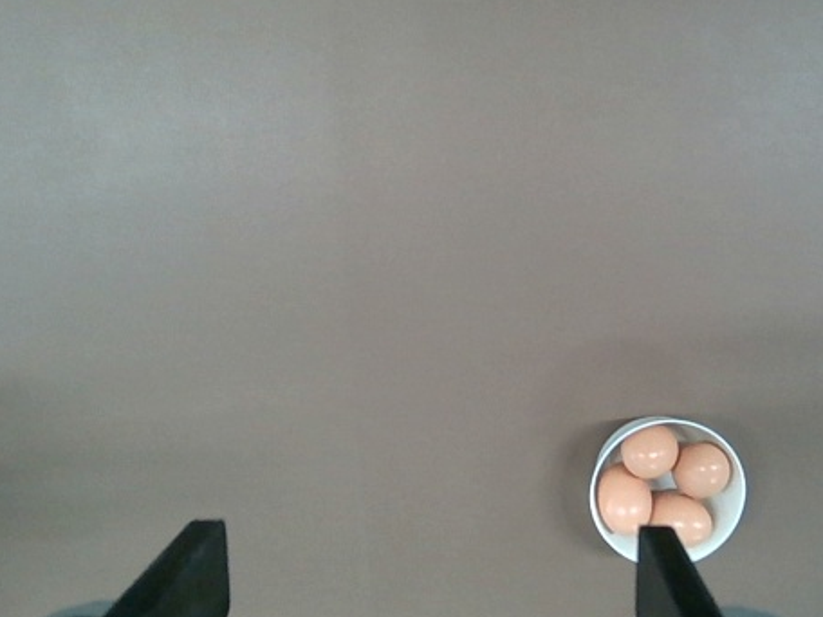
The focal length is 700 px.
Input: how far is the hand from the egg @ (621, 495) at the finger tips
A) 85.1 cm B) 39.1 cm
Output: B
Input: Tell me the along-axis distance from the gripper's tips to the white bowl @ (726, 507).
A) 35.3 cm B) 67.5 cm
Output: A
Input: Based on this wrist cam shot, is the white bowl left of where the TCP is now?
A) No B) Yes
Output: A
